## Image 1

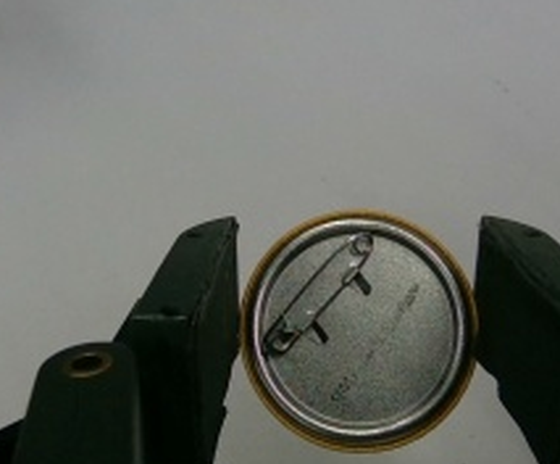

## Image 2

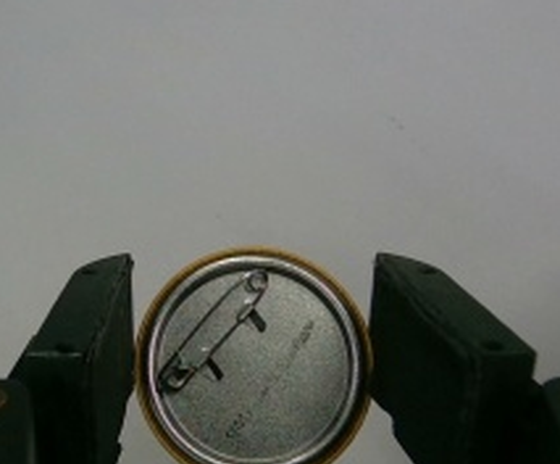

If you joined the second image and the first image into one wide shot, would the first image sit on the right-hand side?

no

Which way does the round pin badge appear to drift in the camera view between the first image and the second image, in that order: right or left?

left

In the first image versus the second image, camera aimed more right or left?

left

